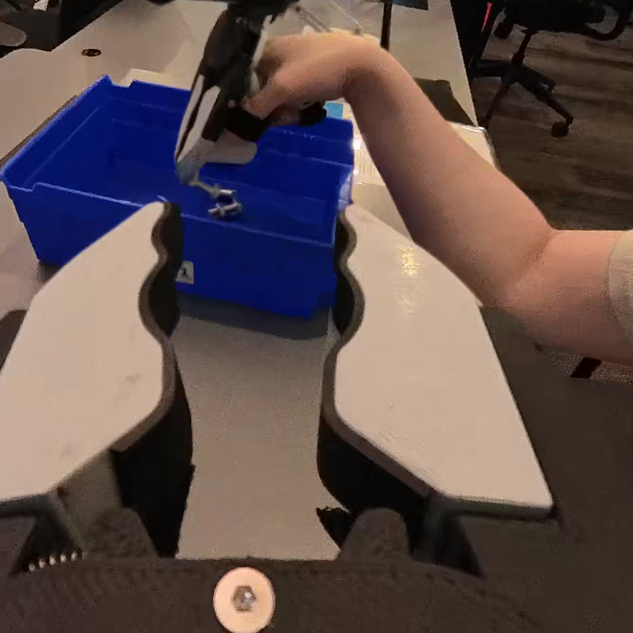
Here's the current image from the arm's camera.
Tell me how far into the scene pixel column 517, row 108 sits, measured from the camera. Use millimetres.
2512mm
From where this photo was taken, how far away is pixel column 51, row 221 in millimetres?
405mm
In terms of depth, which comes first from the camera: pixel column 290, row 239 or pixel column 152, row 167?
pixel column 290, row 239
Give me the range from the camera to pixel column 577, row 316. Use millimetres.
418mm
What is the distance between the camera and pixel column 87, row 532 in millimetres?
67mm
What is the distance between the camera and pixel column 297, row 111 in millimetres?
426mm
